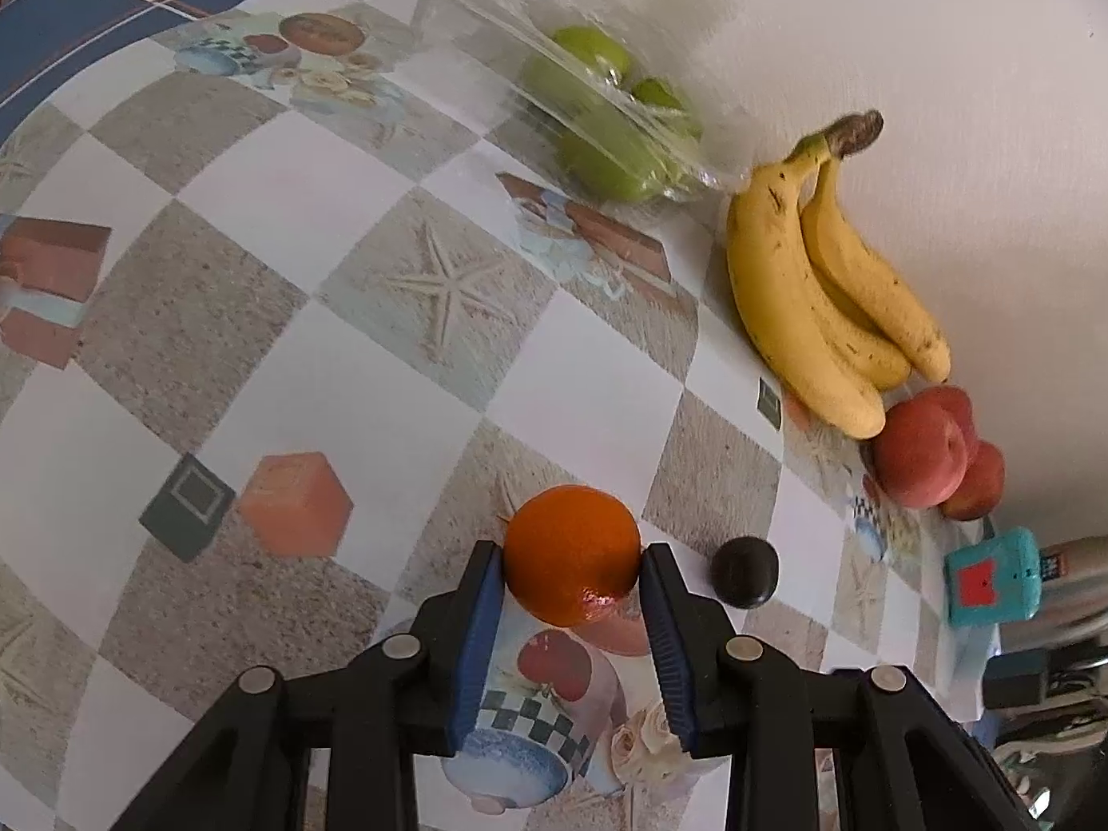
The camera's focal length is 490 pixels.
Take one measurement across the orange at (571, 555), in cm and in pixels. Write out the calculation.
True size ≈ 3.5 cm
Endpoints: (571, 485), (571, 626)
Size in pixels = 626 - 485 = 141 px
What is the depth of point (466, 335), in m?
0.158
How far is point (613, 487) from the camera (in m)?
0.170
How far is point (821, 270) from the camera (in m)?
0.258
